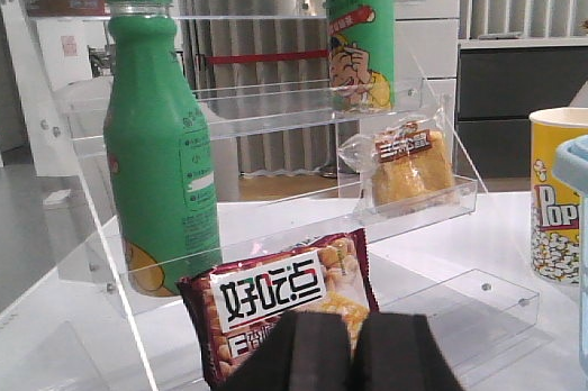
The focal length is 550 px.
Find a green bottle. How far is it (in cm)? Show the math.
Position in the image: (163, 150)
Edges: (105, 144), (208, 128)
Apparent size = √((208 − 105)² + (144 − 128)²) = 104 px
Real size ≈ 6.4 cm
Distance = focal length × real size / apparent size = 550 × 6.4 / 104 = 33.8 cm
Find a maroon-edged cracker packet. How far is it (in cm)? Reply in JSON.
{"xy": [281, 303], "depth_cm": 36.8}
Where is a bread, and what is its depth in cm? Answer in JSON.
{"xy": [408, 162], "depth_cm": 50.3}
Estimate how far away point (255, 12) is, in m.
0.537
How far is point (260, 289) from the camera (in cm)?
36.0
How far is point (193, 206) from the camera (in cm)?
36.6
